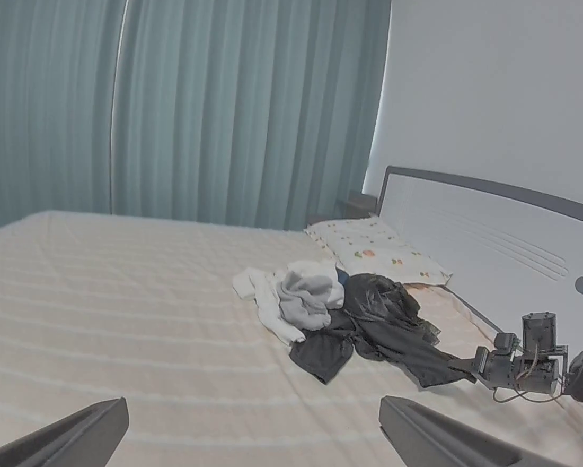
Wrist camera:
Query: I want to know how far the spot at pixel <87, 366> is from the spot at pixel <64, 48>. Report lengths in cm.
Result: That's roughly 204.9 cm.
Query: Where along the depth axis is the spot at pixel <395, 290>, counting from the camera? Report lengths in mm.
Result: About 673 mm.
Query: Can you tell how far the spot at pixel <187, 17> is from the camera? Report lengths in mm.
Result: I'd estimate 1409 mm.
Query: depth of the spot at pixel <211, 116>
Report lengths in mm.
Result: Roughly 1612 mm.
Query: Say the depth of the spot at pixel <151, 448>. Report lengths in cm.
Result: That's 26.7 cm.
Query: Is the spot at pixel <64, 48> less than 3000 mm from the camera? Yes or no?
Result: yes
